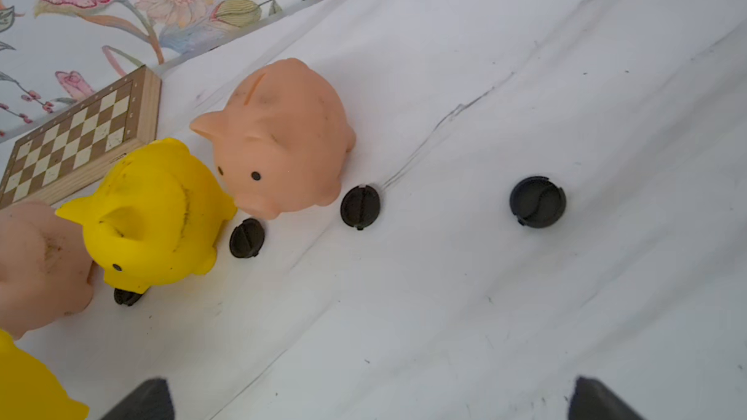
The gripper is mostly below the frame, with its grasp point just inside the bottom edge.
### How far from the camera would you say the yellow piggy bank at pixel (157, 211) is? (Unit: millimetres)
Approximately 319 mm

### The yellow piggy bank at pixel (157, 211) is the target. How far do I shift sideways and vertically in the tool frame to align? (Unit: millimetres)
Left by 164 mm, down by 80 mm

